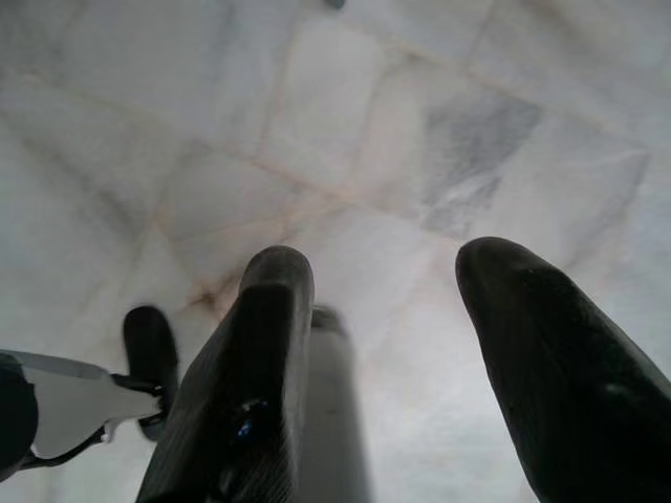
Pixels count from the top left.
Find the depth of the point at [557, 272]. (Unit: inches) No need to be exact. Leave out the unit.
3

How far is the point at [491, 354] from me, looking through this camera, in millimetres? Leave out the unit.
85

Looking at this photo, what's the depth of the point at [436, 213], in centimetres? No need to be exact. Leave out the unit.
65

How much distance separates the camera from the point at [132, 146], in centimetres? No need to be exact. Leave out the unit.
65

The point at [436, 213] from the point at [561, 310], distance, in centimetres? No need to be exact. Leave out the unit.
60

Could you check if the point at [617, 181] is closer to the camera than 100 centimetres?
yes

